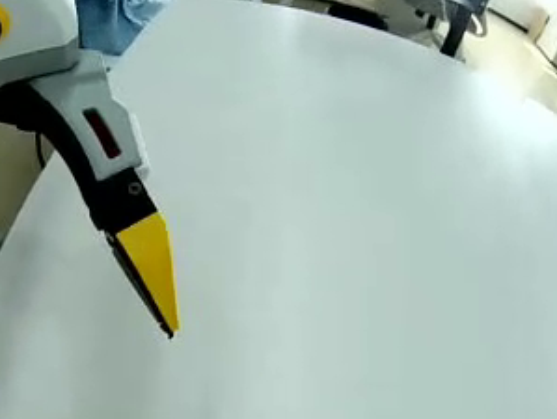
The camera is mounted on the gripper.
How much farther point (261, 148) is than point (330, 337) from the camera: 100 mm.
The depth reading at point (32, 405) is 191 mm.
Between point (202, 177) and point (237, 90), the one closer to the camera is point (202, 177).
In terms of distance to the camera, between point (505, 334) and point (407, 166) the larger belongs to point (407, 166).
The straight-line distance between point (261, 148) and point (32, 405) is 282 mm.
